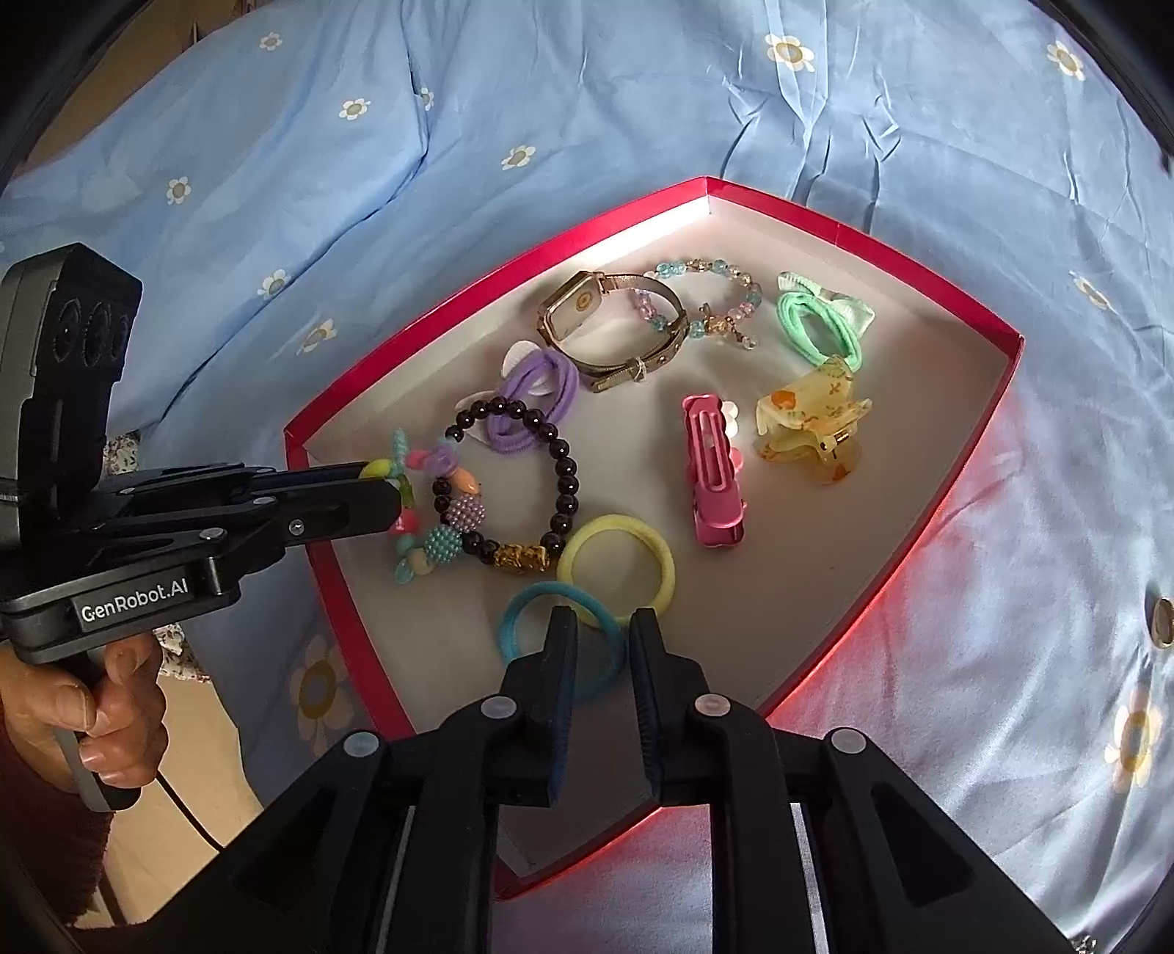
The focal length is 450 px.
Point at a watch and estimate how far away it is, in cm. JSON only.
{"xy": [580, 296], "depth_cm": 19.0}
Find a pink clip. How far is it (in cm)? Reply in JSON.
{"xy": [719, 505], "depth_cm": 13.1}
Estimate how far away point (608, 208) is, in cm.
30.6
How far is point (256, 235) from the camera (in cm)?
38.8
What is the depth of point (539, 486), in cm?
16.3
